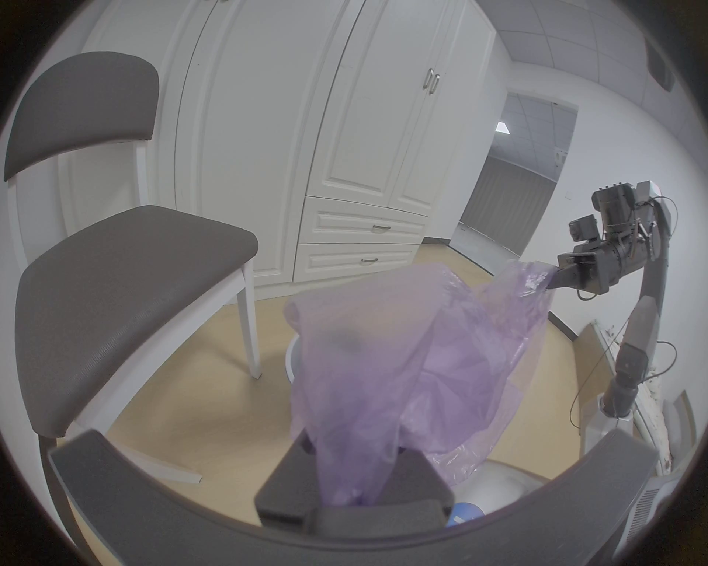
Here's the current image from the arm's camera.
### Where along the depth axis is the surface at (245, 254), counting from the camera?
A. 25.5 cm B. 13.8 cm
A

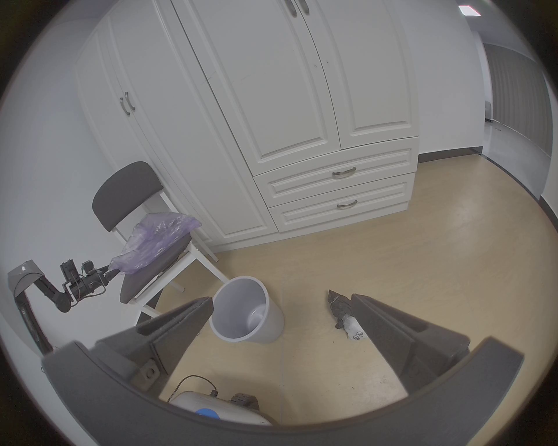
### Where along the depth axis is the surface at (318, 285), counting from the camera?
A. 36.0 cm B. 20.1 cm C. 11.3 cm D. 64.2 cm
D

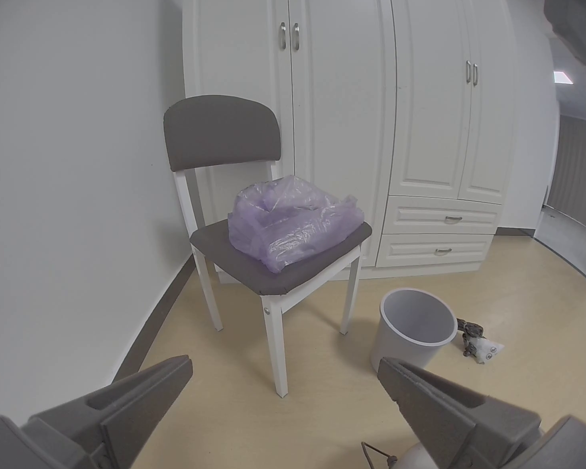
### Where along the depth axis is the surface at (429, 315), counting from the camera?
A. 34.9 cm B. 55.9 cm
B

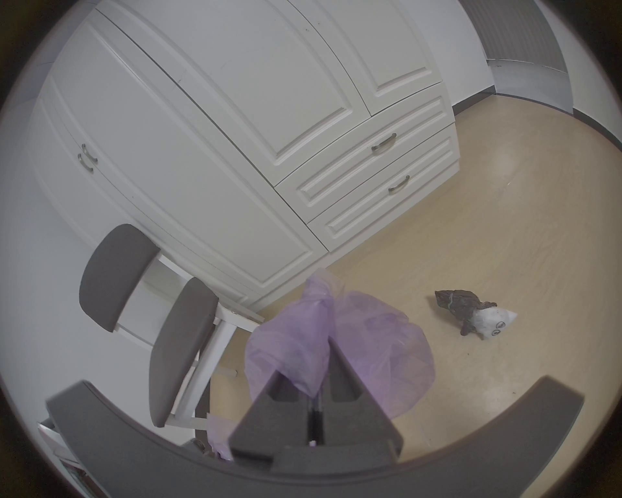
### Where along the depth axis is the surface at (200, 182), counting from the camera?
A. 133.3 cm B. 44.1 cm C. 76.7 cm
B

